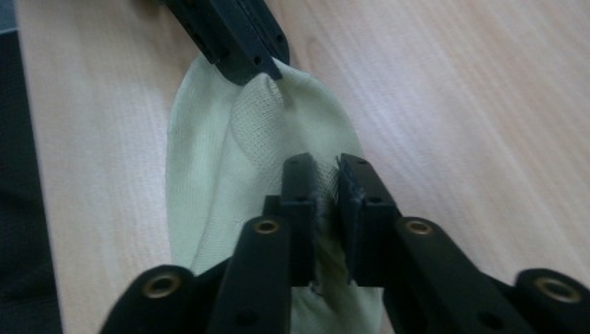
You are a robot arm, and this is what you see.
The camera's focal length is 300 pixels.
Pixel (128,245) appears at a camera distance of 11.2 cm.
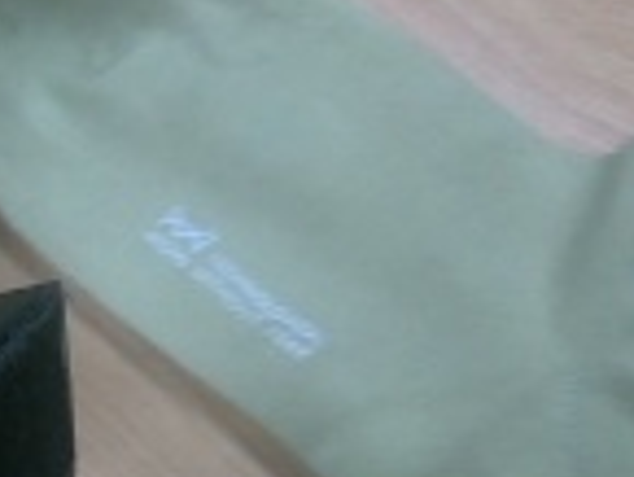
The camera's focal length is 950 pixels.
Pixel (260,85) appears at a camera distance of 19.7 cm.
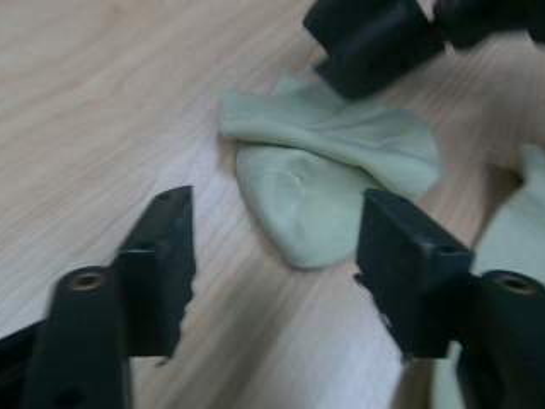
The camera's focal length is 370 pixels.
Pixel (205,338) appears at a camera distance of 12.4 cm.
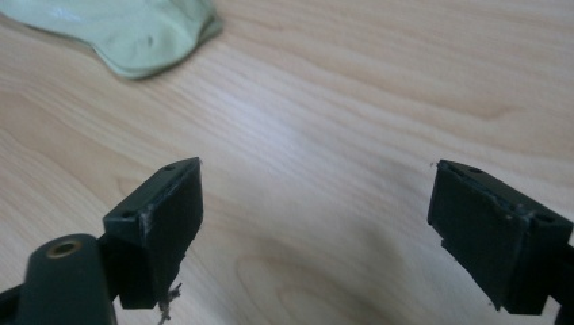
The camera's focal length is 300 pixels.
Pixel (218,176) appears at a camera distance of 14.4 cm.
